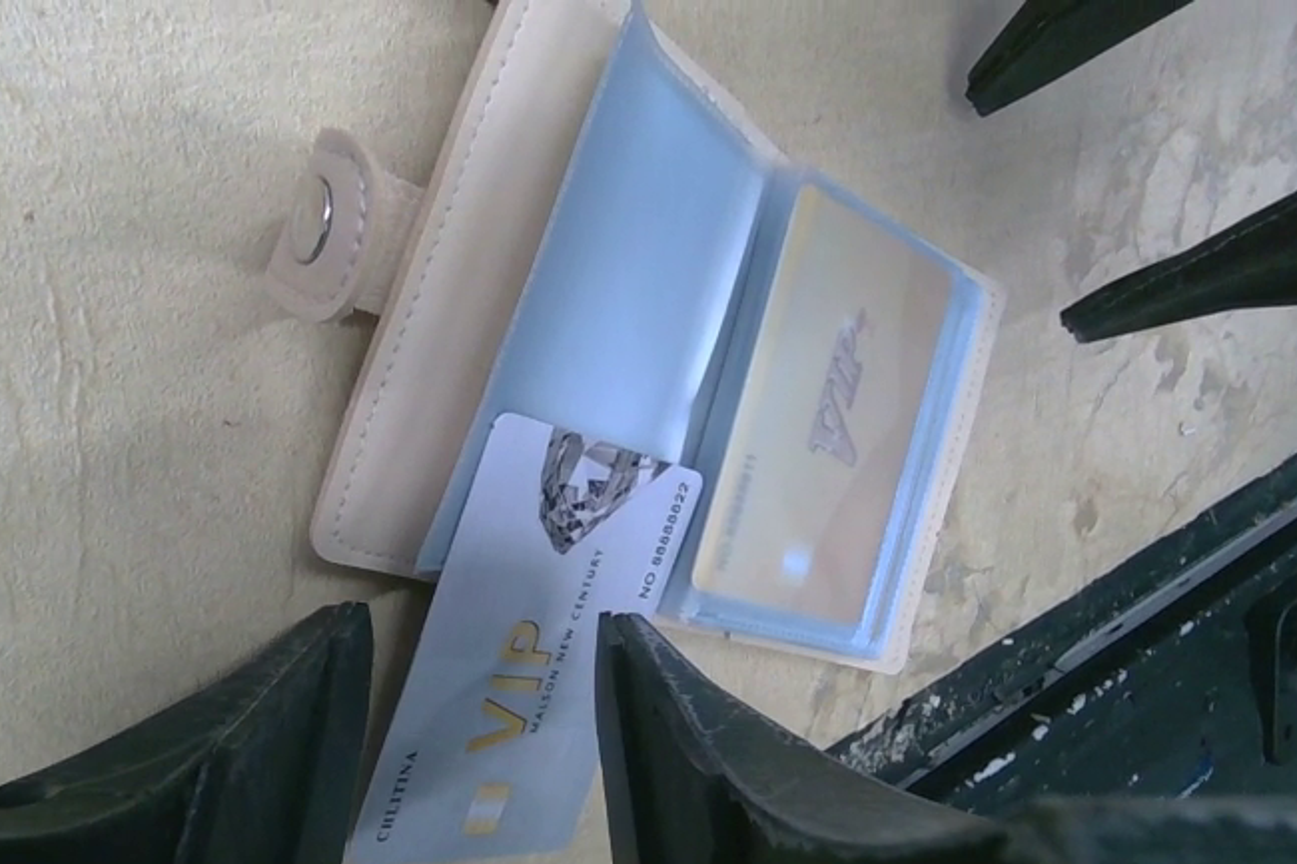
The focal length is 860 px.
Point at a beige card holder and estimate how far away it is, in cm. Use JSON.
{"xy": [398, 250], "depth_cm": 13.7}
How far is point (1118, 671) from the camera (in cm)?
28.9
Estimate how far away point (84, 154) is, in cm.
12.2
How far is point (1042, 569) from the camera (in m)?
0.260
